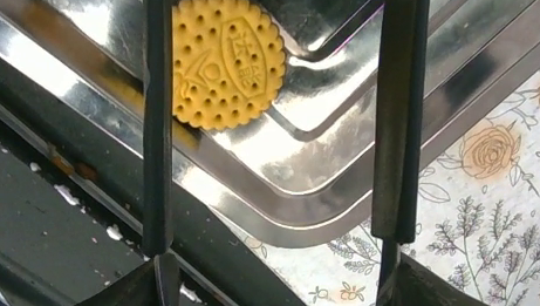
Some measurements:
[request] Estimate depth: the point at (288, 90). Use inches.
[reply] 7.7in
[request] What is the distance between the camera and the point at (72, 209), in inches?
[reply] 8.0in
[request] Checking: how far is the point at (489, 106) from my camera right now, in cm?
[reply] 20.6cm
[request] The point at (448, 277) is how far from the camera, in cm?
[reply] 26.5cm
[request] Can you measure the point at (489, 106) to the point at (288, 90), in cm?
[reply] 8.3cm
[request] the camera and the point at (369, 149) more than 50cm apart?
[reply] No
